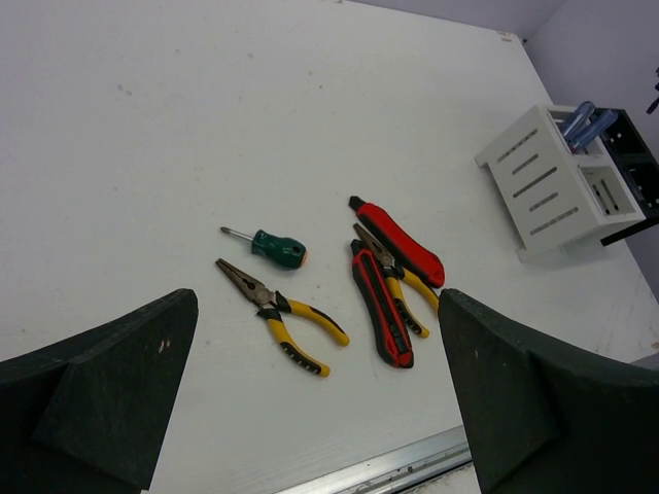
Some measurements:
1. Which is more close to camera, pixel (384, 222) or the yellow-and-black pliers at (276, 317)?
The yellow-and-black pliers at (276, 317), by the look of it.
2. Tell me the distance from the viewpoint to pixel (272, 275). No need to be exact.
The depth is 17in.
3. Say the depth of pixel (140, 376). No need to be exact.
That's 4in.
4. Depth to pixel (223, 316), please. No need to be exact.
Somewhere near 16in.
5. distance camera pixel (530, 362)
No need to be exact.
3in.
